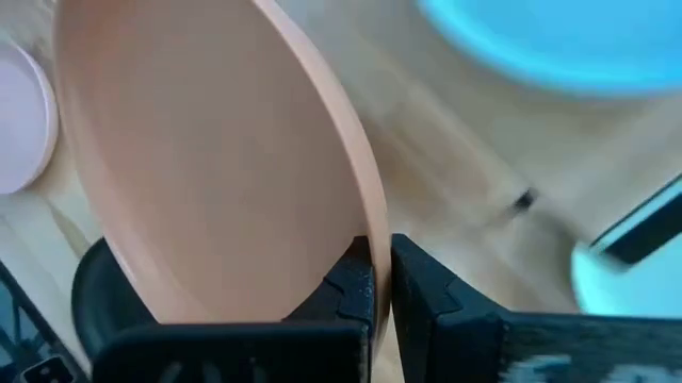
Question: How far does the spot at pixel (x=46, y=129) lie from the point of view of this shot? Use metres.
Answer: 0.410

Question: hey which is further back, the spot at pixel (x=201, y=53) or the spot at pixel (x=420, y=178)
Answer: spot at pixel (x=420, y=178)

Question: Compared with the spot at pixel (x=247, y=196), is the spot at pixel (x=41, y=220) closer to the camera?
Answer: Nope.

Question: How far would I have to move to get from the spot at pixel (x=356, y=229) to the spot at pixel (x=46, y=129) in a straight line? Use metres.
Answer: 0.482

